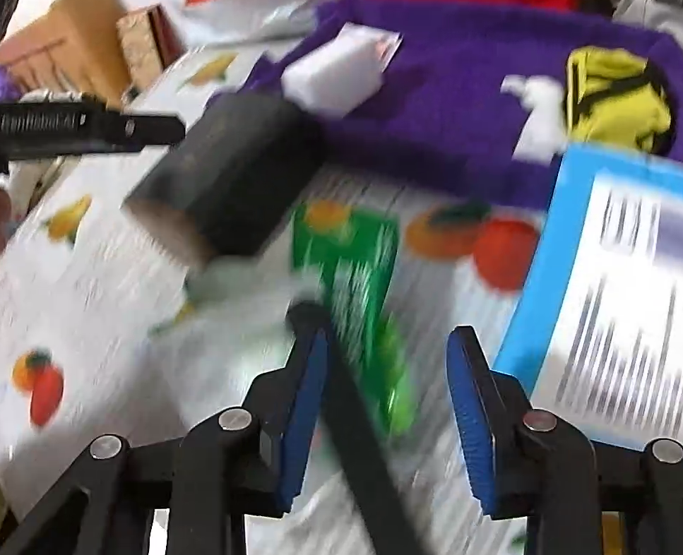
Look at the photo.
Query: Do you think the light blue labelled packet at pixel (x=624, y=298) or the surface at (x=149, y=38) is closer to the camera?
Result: light blue labelled packet at pixel (x=624, y=298)
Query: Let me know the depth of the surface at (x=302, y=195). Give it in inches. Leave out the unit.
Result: 11.9
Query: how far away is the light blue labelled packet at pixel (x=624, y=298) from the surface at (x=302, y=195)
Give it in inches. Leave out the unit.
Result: 8.7
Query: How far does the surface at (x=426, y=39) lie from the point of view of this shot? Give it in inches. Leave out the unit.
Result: 14.4
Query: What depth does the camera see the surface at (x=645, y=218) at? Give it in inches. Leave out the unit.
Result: 6.0
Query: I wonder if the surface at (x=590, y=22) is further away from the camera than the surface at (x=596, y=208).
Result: Yes.
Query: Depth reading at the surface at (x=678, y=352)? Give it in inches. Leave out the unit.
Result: 4.8
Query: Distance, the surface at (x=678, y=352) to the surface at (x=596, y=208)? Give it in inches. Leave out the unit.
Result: 2.9
